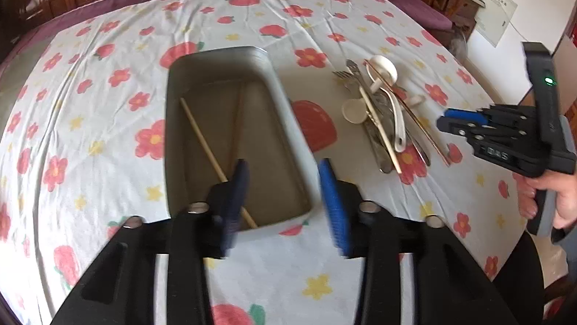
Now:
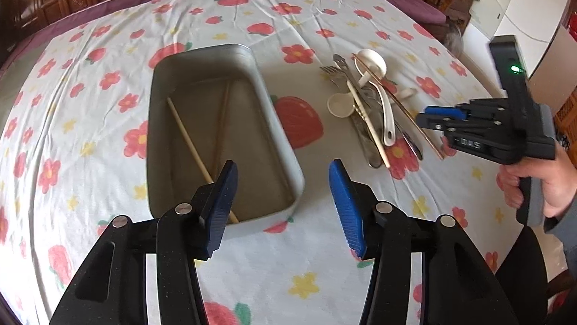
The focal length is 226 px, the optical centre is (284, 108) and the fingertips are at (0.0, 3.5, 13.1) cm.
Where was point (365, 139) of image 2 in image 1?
[376, 145]
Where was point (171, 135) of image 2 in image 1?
[185, 136]
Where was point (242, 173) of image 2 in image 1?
[255, 172]
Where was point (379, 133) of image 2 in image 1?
[390, 140]
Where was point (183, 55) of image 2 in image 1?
[197, 55]
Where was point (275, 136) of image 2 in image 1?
[291, 140]
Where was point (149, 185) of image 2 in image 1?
[168, 189]
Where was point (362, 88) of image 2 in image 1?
[373, 94]
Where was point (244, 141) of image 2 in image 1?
[259, 144]
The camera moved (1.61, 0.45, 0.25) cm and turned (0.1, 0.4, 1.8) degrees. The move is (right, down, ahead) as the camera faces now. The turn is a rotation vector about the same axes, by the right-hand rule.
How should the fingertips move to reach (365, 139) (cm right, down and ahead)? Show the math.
Match in image 1: (376, 145)
Lens distortion: too large to triangulate
Depth by eye ≈ 25.4 cm
Right of the camera ≈ 9.6 cm
Down from the camera ≈ 3.7 cm
Offset = (right, down, depth) − fingertips = (9.6, 3.7, 25.4) − (0.0, 3.5, 13.1) = (9.6, 0.2, 12.3) cm
Between the fingers? no
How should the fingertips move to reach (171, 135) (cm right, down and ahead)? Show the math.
Match in image 1: (185, 136)
Lens distortion: too large to triangulate
Depth by eye ≈ 23.4 cm
Right of the camera ≈ -12.9 cm
Down from the camera ≈ 3.1 cm
Offset = (right, down, depth) − fingertips = (-12.9, 3.1, 23.4) − (0.0, 3.5, 13.1) = (-12.9, -0.4, 10.3) cm
Between the fingers? no
